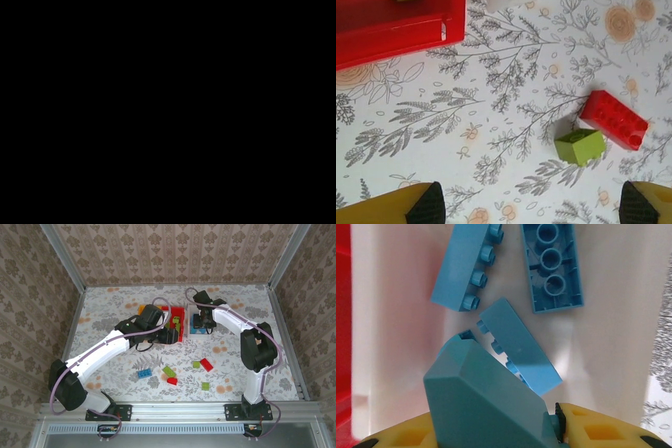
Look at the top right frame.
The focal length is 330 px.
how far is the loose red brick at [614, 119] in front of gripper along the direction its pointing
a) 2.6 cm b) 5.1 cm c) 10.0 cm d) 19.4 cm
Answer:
d
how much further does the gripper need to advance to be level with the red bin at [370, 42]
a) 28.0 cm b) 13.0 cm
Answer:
b
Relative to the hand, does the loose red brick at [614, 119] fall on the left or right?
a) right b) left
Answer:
a
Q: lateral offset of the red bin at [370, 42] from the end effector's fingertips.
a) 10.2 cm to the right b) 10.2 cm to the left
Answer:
b
